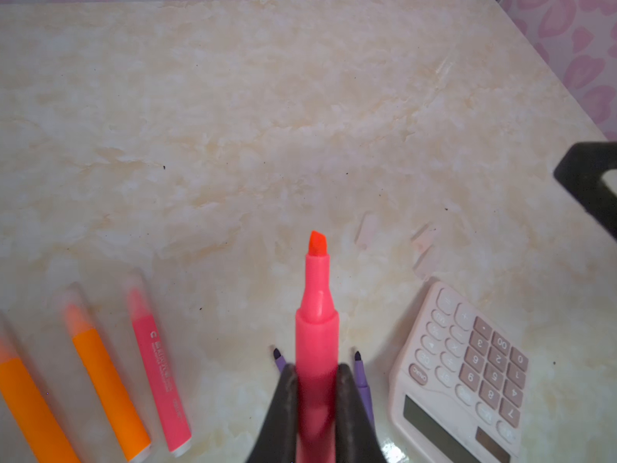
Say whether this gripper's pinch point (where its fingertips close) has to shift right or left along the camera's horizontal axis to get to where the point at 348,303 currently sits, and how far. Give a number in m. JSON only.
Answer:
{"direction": "right", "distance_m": 0.038}

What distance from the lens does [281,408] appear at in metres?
0.069

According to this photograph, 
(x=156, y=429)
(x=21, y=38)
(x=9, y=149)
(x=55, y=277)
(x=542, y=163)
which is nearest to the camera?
(x=156, y=429)

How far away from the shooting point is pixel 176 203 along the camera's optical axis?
26.3cm

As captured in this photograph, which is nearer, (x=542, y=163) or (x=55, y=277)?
(x=55, y=277)

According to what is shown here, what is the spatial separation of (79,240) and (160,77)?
0.198m

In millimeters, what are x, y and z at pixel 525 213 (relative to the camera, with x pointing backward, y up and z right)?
(-339, 23, 290)

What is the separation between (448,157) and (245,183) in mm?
273

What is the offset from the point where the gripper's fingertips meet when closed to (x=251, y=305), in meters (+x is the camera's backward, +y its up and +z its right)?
(-0.147, -0.013, -0.054)

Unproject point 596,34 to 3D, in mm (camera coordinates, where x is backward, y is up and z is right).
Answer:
(-451, 330, 517)

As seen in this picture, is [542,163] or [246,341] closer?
[246,341]

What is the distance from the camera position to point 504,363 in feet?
0.797

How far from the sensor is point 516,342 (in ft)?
0.891

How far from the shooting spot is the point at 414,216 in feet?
1.006

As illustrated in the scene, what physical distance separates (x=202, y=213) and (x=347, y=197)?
15.7cm

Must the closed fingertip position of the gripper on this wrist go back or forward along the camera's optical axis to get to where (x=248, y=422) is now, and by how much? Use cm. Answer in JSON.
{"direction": "forward", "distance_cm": 11.6}

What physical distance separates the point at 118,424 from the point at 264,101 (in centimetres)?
32.6

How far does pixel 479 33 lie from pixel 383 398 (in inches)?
23.72

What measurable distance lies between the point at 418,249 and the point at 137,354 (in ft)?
0.932

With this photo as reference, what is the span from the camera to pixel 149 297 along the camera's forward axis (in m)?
0.230

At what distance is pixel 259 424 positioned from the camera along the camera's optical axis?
0.691 ft

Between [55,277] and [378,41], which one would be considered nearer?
[55,277]

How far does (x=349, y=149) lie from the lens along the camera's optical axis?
32.5 cm

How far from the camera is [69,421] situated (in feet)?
0.634

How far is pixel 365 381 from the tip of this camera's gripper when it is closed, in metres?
0.157

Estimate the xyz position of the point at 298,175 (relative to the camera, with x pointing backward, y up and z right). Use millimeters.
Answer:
(-299, 61, -11)

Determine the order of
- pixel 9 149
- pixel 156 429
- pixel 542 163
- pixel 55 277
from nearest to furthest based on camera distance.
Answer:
1. pixel 156 429
2. pixel 55 277
3. pixel 9 149
4. pixel 542 163
